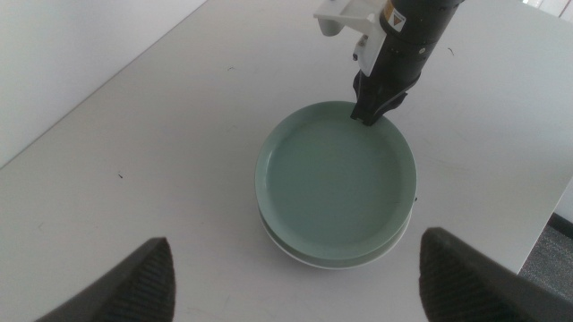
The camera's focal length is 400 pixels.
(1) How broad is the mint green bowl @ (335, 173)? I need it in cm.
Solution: 17.2 centimetres
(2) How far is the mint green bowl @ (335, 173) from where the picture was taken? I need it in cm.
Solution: 45.9 centimetres
